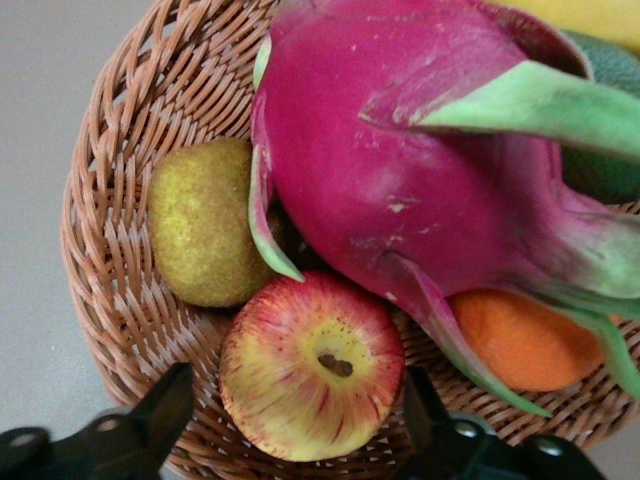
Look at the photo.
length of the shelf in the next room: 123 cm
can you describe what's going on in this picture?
a woven basket holds a mix of fruit, including a big dragon fruit, an apple, a fuzzy brownish fruit and an orange one. some green and yellow things are partly hidden at the upper right. two dark gripper fingers poke in from the bottom edge.

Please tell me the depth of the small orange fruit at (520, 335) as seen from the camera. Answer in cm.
roughly 14.3 cm

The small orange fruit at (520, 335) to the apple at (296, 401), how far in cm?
roughly 8.5 cm

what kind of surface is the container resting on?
it's resting on a plain grey surface.

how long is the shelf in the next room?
the shelf in the next room is 123 cm long.

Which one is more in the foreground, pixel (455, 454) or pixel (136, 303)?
pixel (455, 454)

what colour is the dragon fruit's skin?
it's bright pink-magenta with green tips on its scales.

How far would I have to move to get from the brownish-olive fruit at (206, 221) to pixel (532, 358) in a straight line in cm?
roughly 13.1 cm

